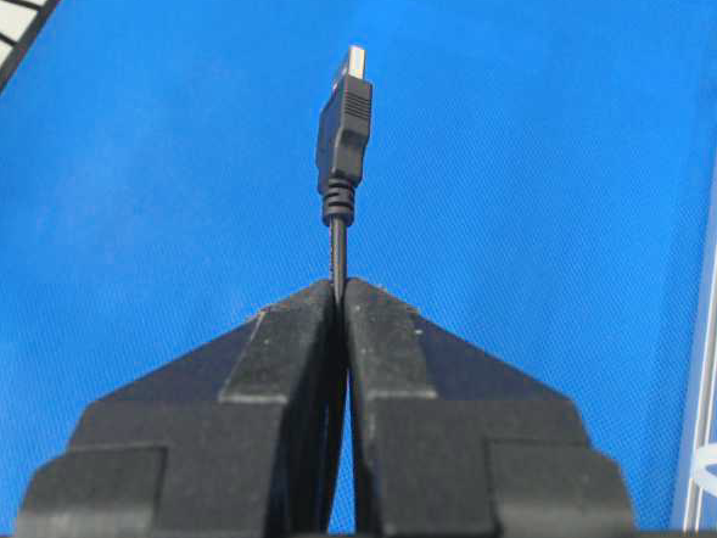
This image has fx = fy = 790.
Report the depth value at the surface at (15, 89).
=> I'd estimate 28.0 cm.
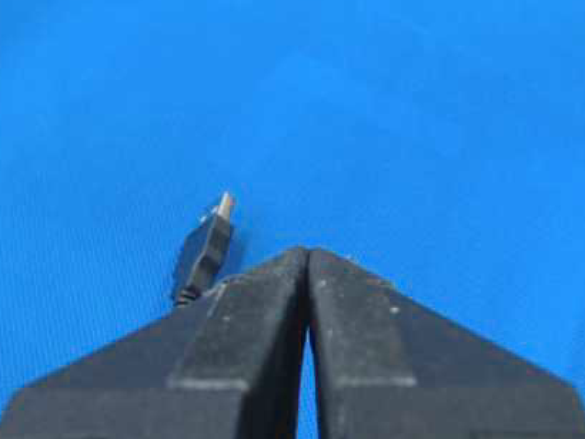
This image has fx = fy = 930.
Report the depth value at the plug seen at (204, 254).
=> I'd estimate 25.8 cm.
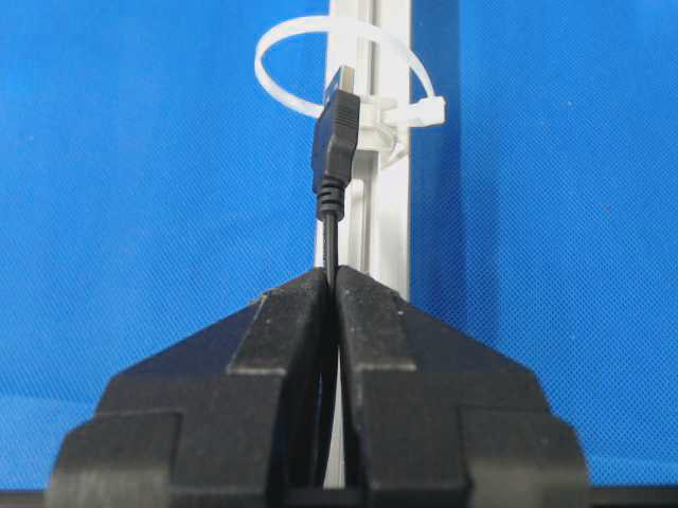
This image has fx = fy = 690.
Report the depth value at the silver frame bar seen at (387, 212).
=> I'd estimate 21.5 cm.
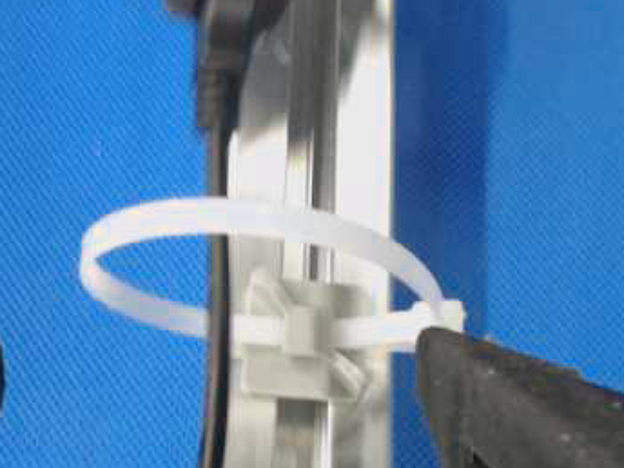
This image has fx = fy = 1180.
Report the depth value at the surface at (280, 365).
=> I'd estimate 18.0 cm.
